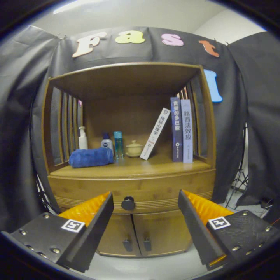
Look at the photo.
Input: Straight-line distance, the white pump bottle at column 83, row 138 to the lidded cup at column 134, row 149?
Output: about 0.254 m
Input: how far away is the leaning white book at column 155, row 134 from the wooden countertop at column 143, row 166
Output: about 0.160 m
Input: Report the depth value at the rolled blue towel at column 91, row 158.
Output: about 0.427 m
